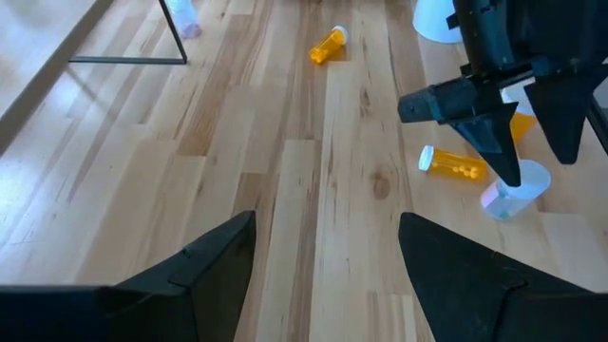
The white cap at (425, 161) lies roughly 10.1 inches from the fingertips.
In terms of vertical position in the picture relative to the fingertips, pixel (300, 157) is further up.
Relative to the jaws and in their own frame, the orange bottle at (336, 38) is 1.3 inches right, 3.5 inches up and 15.2 inches forward.
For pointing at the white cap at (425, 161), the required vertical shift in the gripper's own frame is down.
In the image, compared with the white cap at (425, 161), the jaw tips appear lower.
